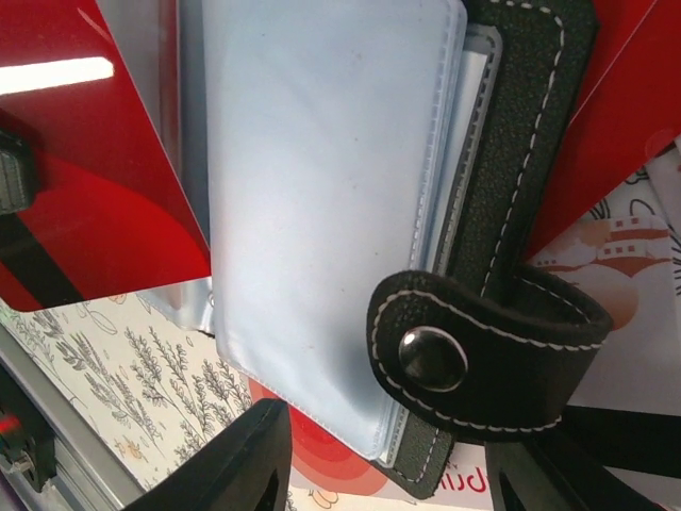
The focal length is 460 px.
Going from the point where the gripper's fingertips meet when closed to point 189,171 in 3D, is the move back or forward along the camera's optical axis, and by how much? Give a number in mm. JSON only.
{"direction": "forward", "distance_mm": 25}

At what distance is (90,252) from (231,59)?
59 mm

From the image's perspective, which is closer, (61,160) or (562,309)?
(562,309)

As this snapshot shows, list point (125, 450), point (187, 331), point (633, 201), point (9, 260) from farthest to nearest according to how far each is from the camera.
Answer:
point (125, 450), point (187, 331), point (9, 260), point (633, 201)

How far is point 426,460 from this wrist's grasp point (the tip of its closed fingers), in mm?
12

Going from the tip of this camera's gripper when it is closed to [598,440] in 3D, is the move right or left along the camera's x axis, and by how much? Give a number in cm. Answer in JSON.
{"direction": "right", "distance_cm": 3.7}

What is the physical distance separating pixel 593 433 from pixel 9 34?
5.10 inches

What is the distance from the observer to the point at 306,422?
0.135 m

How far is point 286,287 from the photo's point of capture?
10.5 cm

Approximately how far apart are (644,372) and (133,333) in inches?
7.07

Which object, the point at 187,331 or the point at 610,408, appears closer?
the point at 610,408

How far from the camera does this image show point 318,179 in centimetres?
8.9

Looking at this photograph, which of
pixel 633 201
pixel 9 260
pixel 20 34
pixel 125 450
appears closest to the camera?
pixel 633 201

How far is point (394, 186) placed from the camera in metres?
0.078

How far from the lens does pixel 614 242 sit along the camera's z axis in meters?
0.070

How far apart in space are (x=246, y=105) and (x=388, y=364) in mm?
60

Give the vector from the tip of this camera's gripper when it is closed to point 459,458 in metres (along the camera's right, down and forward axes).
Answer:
(0.016, 0.013, 0.010)

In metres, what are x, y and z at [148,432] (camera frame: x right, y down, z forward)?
(-0.086, 0.080, 0.214)

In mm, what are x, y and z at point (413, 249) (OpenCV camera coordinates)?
(13, -1, 80)

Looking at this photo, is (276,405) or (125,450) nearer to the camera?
(276,405)

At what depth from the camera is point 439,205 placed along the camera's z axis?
0.075 metres

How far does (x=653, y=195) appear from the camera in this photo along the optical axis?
0.065 m

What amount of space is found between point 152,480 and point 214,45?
0.698 ft

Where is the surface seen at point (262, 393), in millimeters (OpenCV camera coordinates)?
(-24, 42, 143)

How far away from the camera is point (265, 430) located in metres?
0.081

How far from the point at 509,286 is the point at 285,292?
51 millimetres

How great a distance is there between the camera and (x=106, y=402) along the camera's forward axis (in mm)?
234
